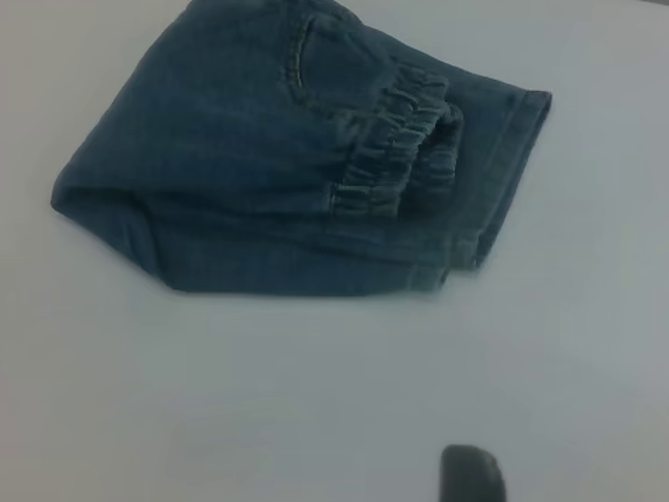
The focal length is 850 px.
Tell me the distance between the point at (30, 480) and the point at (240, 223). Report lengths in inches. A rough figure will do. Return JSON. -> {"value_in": 7}
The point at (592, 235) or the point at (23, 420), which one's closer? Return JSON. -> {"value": "point at (23, 420)"}
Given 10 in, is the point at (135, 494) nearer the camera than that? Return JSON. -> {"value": false}
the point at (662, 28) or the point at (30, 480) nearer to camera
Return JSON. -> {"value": "point at (30, 480)"}
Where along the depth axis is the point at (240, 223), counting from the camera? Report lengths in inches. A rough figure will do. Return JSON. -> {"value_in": 21}
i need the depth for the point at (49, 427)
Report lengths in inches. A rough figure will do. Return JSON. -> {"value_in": 19}
